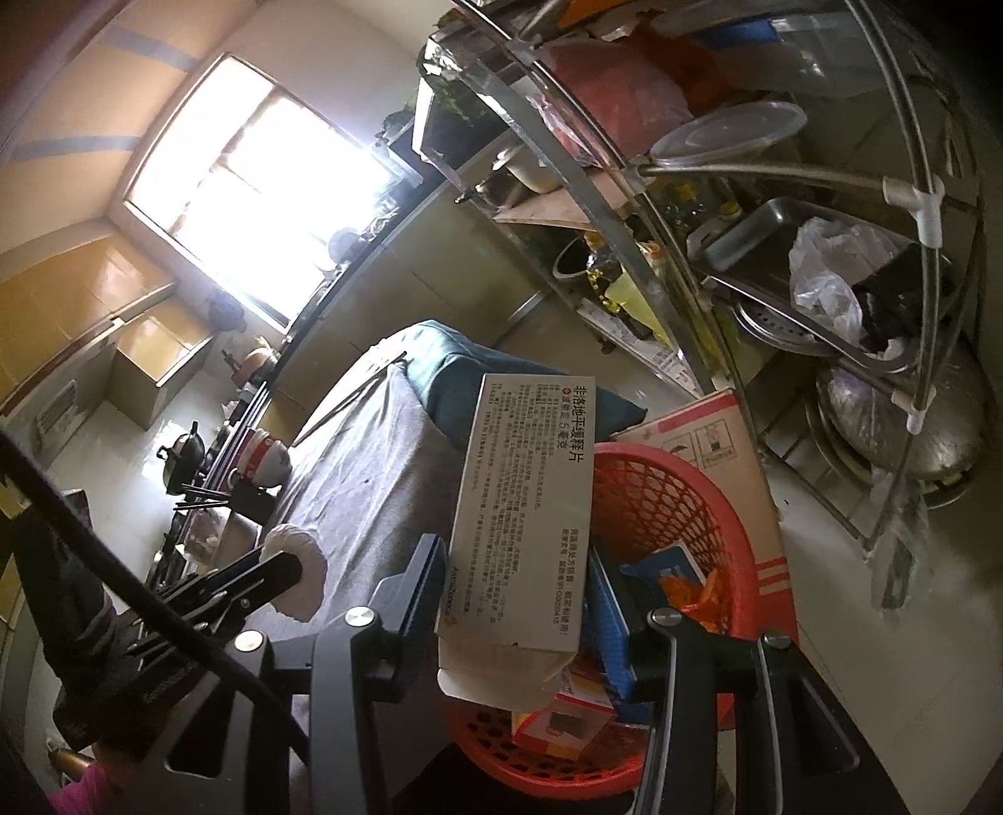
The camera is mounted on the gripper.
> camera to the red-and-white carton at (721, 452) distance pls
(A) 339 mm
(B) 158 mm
(A)
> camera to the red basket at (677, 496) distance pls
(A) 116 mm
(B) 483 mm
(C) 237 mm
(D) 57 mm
(C)
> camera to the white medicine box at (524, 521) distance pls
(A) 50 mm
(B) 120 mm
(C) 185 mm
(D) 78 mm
(B)
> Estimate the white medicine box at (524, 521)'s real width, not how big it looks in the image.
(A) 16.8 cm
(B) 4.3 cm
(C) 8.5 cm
(B)
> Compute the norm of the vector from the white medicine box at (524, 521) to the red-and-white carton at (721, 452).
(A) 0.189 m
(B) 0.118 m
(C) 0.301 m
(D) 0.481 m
(C)
